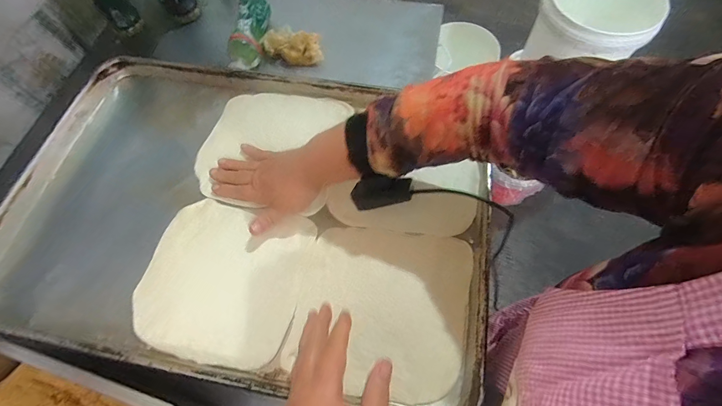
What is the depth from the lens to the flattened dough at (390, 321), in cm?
38.3
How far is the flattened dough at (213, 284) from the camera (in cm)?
40.0
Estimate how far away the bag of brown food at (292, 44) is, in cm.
72.4
